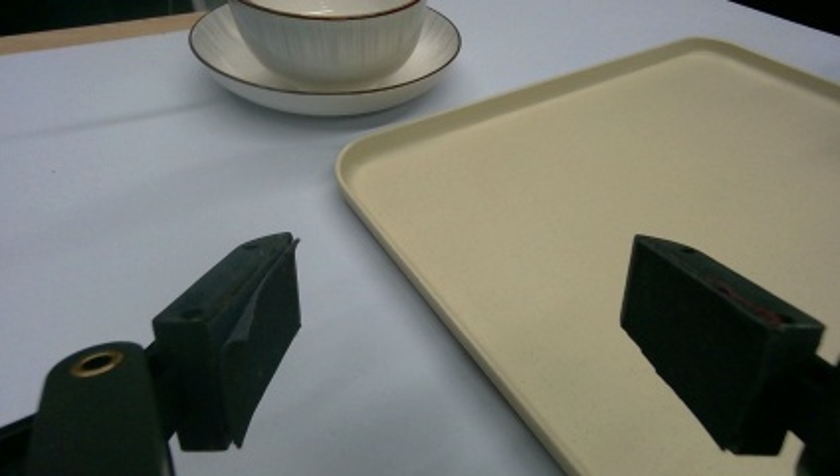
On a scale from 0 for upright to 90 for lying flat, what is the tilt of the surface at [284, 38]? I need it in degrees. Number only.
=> 11
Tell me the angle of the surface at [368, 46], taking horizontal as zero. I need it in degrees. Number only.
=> 80
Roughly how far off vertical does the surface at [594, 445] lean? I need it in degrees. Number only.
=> 88
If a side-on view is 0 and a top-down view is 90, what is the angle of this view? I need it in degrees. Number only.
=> 47
